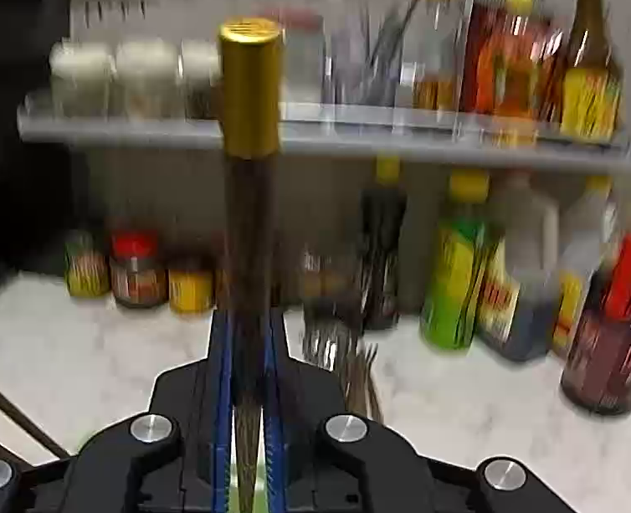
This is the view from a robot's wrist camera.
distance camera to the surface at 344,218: 734 mm
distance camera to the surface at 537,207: 641 mm
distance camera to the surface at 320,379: 98 mm
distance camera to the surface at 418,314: 779 mm
